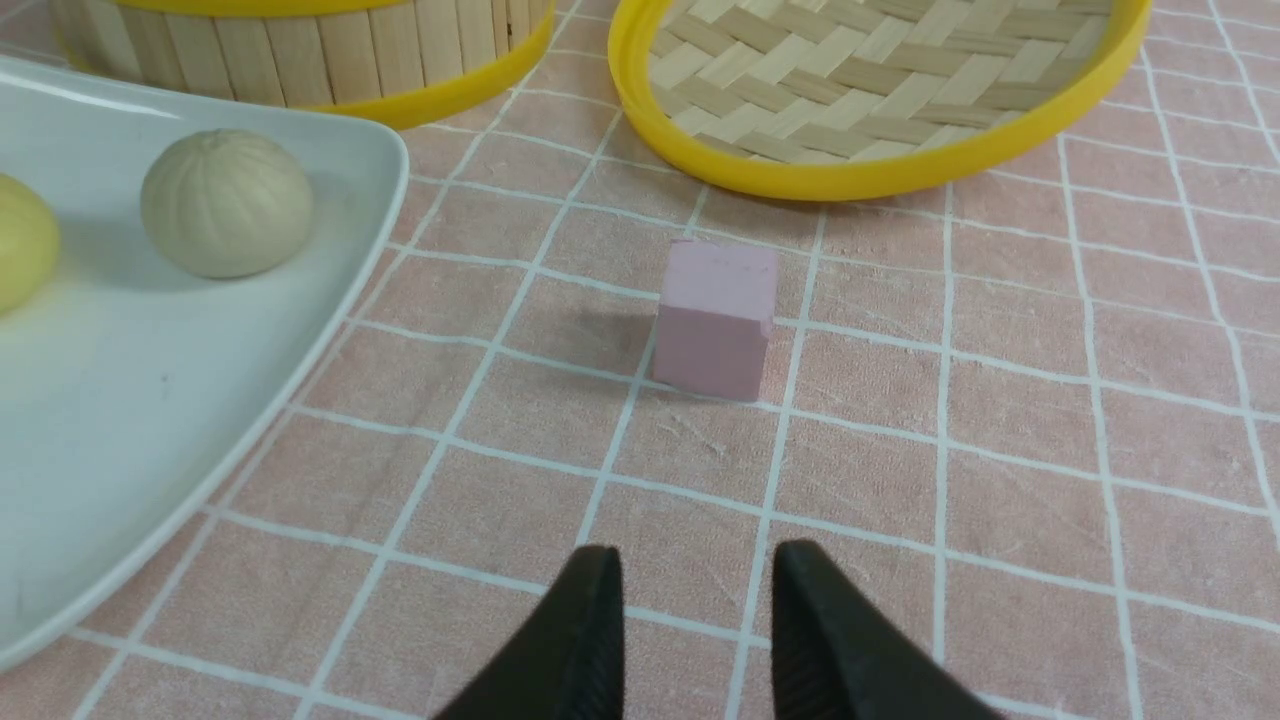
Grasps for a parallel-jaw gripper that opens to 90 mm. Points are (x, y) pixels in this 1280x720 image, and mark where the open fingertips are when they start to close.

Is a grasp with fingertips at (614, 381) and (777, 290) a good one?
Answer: Yes

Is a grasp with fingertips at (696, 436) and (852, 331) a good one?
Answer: No

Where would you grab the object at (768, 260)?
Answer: [[627, 328], [799, 355]]

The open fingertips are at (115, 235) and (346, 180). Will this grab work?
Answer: Yes

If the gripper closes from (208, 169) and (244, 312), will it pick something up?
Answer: Yes

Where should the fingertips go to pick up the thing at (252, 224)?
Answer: [[92, 253], [367, 188]]

